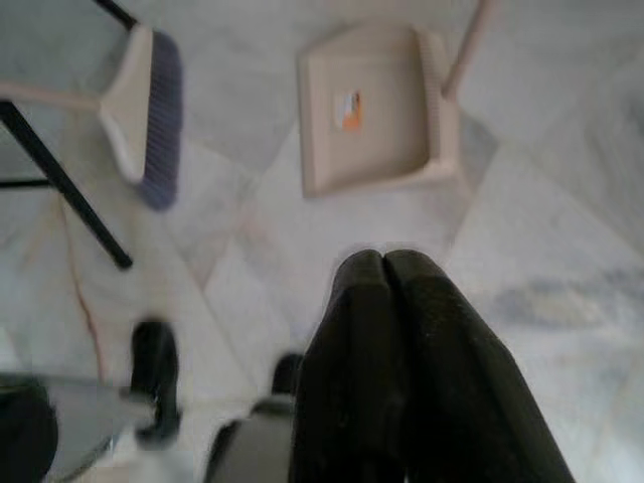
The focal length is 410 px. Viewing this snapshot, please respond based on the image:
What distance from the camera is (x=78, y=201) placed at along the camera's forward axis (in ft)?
1.798

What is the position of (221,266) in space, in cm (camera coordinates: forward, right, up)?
(67.3, -16.4, -4.2)

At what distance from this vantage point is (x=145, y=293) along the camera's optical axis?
26.53 inches

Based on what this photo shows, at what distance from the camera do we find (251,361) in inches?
25.63

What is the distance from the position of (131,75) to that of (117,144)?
107mm

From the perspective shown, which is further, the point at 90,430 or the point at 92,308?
the point at 92,308

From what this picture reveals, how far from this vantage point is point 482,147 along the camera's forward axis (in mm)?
675

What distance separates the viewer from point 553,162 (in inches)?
26.30

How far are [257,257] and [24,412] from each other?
1.245 feet

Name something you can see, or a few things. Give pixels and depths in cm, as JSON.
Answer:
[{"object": "dustpan", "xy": [378, 110], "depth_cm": 67.4}]

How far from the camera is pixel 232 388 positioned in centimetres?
64.8

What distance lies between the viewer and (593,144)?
2.195 ft

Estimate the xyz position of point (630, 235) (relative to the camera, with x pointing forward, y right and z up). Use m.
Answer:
(0.648, 0.496, 0.008)

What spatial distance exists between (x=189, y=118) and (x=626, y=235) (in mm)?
752

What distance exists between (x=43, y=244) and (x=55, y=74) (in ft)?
1.125

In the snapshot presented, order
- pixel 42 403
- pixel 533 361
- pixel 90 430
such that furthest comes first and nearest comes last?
pixel 533 361 → pixel 90 430 → pixel 42 403

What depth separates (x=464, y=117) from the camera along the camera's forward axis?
680 millimetres
